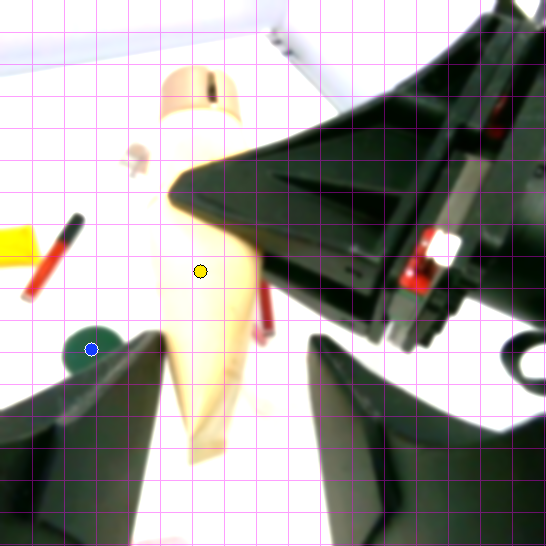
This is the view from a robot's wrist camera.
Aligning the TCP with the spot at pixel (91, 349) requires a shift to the left.
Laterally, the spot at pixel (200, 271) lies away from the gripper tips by 1.1 cm left.
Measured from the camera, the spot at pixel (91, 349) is 39.1 cm away.
